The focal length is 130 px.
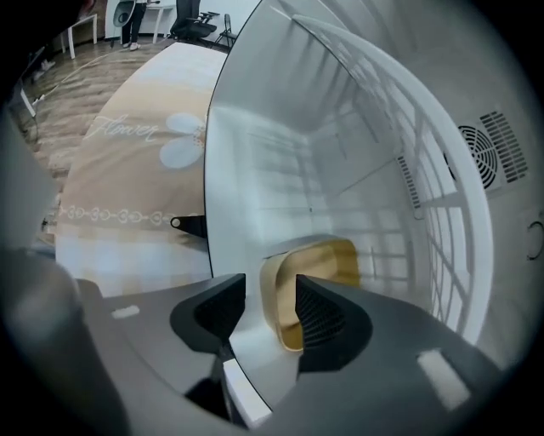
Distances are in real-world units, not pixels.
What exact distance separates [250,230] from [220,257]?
4.7 cm

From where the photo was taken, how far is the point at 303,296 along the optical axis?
0.084m

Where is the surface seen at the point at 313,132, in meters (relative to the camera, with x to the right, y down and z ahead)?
(0.088, -0.177, 0.241)

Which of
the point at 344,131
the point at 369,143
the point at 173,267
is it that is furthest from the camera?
the point at 344,131

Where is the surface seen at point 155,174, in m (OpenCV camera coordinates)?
(-0.170, -0.058, 0.144)

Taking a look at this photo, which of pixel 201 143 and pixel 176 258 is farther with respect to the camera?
pixel 201 143

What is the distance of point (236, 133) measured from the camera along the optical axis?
170mm

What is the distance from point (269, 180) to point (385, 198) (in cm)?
17.9

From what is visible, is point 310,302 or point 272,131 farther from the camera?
point 272,131

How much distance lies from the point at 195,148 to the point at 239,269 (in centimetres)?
20.4

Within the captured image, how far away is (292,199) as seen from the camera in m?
0.202

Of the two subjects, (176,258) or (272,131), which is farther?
(272,131)

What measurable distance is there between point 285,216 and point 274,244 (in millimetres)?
45

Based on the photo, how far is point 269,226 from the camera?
16.9 cm

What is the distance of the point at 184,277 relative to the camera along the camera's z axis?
140 mm

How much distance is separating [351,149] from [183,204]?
283mm

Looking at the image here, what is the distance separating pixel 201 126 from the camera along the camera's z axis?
0.654ft

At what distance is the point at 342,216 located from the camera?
21.2cm

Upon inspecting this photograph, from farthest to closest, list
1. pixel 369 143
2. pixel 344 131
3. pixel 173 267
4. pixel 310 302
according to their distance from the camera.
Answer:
pixel 344 131
pixel 369 143
pixel 173 267
pixel 310 302

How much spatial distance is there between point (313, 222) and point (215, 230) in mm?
156

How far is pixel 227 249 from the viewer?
0.133m

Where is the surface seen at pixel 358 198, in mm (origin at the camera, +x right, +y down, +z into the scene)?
(143, -27, 189)

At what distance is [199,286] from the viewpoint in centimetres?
6.6
